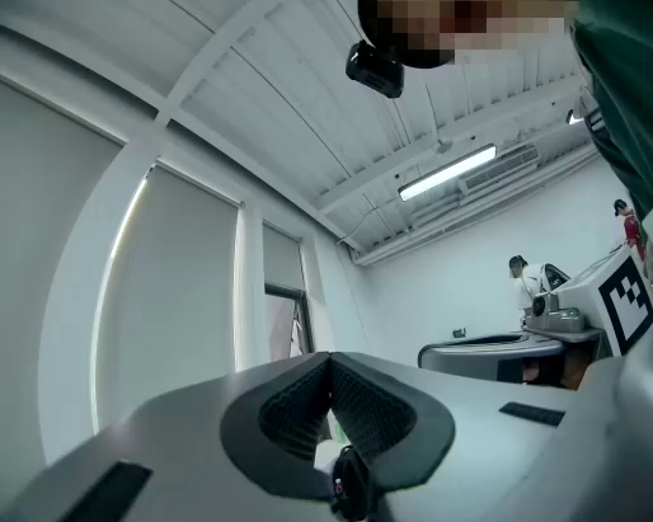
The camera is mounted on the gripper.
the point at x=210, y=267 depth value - 4 ft.
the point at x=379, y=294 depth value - 9 ft.
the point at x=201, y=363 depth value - 3 ft.
